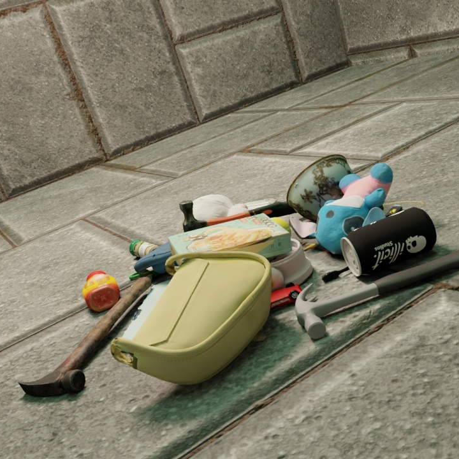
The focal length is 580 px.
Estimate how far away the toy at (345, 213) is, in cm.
112.4
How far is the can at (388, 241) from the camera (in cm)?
99.1
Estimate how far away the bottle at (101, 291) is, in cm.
122.8
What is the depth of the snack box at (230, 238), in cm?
105.4
